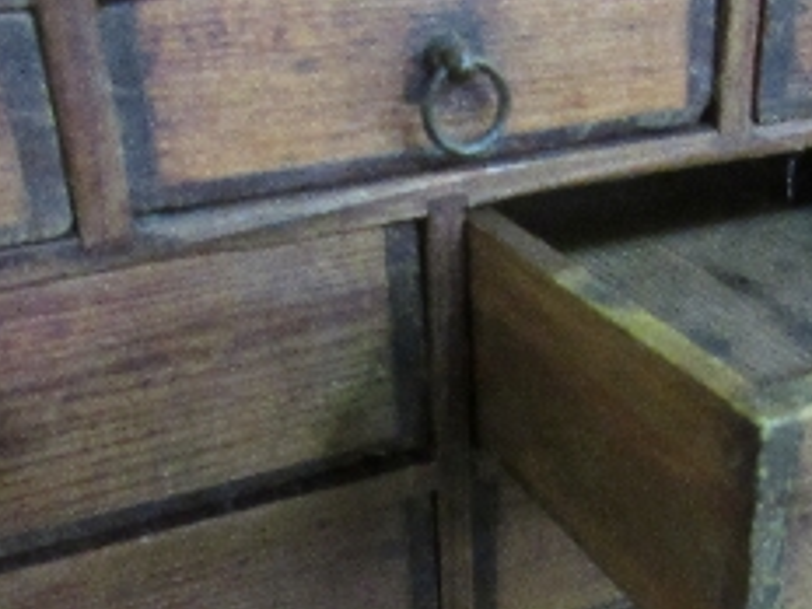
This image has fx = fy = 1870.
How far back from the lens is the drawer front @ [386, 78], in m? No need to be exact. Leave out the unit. 0.41
